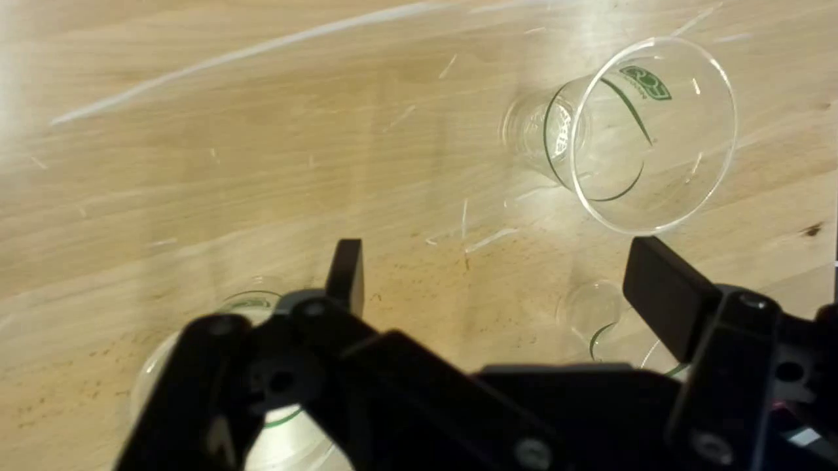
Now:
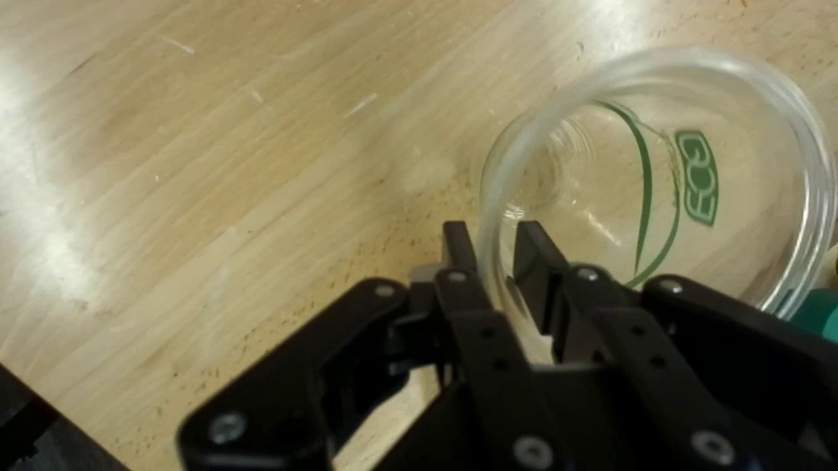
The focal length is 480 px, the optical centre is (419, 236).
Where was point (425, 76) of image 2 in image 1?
[230, 249]
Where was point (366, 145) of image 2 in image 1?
[168, 279]
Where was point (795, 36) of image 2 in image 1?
[502, 312]
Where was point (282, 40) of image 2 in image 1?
[133, 192]
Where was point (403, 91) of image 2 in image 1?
[210, 254]
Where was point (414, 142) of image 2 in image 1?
[205, 288]
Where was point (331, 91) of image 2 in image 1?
[157, 236]
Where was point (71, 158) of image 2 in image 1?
out of view
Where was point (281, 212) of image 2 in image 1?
[86, 302]
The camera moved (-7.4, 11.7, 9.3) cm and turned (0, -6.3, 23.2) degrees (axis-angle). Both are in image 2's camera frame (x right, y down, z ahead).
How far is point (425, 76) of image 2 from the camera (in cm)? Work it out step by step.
Match in image 1: (230, 249)
Lens distortion: small
Corrected for the turn = (230, 249) rotated by (0, 6.3, -23.2) degrees = (307, 309)
Disparity in y = 309 − 76 = 233 px
Pixels from centre = 309 − 236 = 73 px
Depth = (focal length × move down − pixels from centre × move ahead) / disparity = (480 × 11.7 − 73 × 9.3) / 233 = (5616 − 678.9) / 233 = 4937.1 / 233 = 21.2 cm
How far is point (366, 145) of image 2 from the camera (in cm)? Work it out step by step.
Match in image 1: (168, 279)
Lens distortion: small
Corrected for the turn = (168, 279) rotated by (0, 6.3, -23.2) degrees = (265, 358)
Disparity in y = 358 − 145 = 213 px
Pixels from centre = 358 − 236 = 122 px
Depth = (focal length × move down − pixels from centre × move ahead) / disparity = (480 × 11.7 − 122 × 9.3) / 213 = (5616 − 1134.6) / 213 = 4481.4 / 213 = 21.0 cm
